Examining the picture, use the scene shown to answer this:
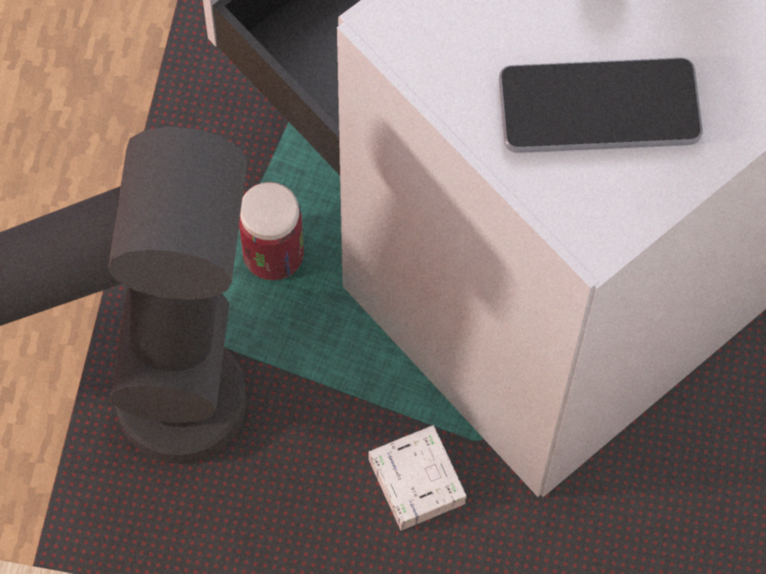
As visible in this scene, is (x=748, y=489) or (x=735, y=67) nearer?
(x=735, y=67)

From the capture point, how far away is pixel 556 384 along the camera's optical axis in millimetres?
1886

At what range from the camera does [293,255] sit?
7.266 feet

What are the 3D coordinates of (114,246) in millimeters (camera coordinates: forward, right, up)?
(1733, -216, 33)

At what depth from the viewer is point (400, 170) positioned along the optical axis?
185.5cm

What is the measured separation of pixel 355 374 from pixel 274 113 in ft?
1.037

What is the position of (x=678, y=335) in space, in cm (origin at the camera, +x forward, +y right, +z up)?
(202.9, 27.9, -4.6)

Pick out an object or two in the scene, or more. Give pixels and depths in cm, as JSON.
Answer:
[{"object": "phone", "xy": [600, 105], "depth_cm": 171.8}, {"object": "box", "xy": [417, 477], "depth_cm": 214.5}]

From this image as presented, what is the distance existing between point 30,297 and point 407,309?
1.395 feet

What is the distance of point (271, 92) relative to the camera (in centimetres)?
206.2

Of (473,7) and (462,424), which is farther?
(462,424)

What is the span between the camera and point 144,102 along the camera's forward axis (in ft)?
9.956

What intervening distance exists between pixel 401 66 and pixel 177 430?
570mm

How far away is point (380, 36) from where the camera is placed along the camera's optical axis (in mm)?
1749

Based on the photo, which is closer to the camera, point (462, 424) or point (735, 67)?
point (735, 67)

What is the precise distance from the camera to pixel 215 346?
80.54 inches

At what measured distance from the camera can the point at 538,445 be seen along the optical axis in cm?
205.0

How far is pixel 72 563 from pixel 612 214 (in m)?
0.740
